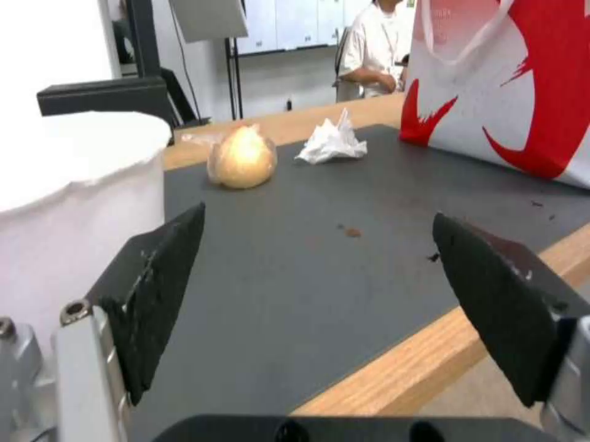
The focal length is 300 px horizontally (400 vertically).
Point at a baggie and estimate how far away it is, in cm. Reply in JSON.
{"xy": [240, 158], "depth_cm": 38.5}
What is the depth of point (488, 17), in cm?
34.6
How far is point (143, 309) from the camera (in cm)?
8.2
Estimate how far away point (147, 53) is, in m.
0.761
